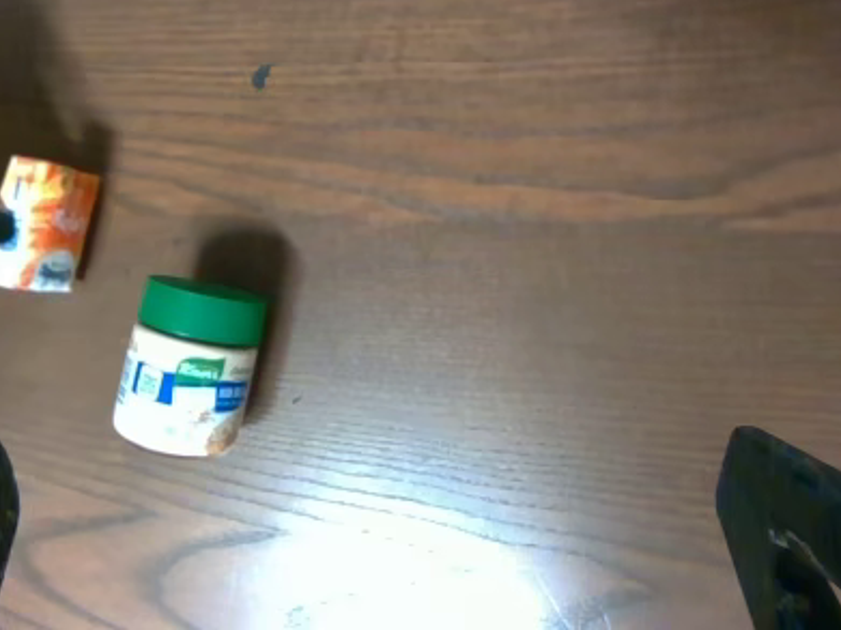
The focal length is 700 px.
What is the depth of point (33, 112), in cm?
46.2
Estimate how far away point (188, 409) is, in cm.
34.8
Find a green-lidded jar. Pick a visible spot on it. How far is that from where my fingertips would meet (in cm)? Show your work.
Where the fingertips would meet: pixel (353, 495), depth ≈ 9.5 cm
Green-lidded jar: pixel (201, 319), depth ≈ 34.9 cm
Ahead = object depth - fingertip depth = 34.9 - 9.5 = 25.4 cm
Right of the fingertips ≈ -7.7 cm
Down from the fingertips ≈ 0.5 cm
Straight-line distance = √(ahead² + right² + down²) = √(25.4² + (-7.7)² + 0.5²) = 26.5 cm
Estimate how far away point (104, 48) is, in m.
0.450
